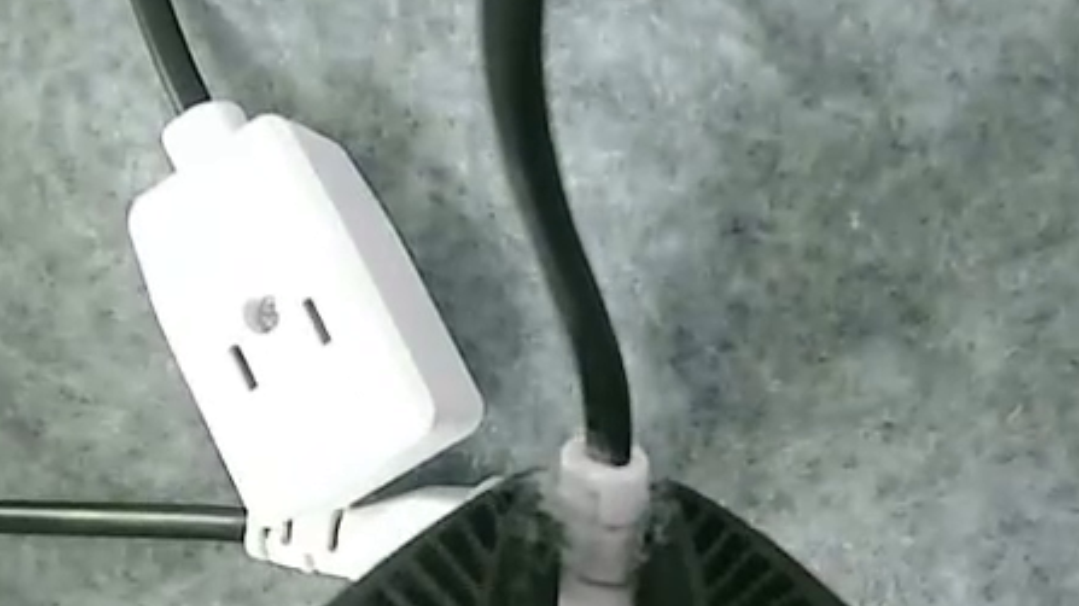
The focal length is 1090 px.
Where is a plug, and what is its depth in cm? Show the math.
Position in the image: (315, 348)
Edges: (198, 108), (379, 487)
Size in the image = √((379 - 198)² + (487 - 108)²) = 420 px
True size ≈ 5.8 cm
Distance from the camera = focal length × true size / size in the image = 1090 × 5.8 / 420 = 15.1 cm
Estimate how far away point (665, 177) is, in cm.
15.3
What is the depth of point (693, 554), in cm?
11.6
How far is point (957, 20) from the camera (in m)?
0.145
